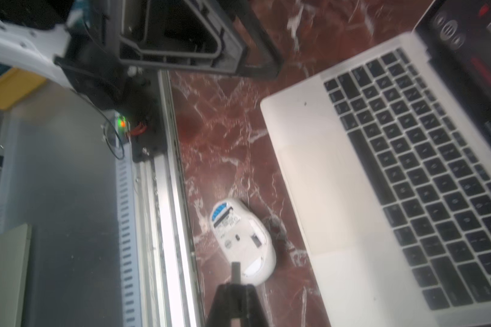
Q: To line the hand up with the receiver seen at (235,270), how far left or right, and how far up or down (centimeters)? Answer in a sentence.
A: Go 0.0 cm to the right and 0.3 cm up.
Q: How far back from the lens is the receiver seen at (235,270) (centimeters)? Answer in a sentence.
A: I'd say 10.3 cm.
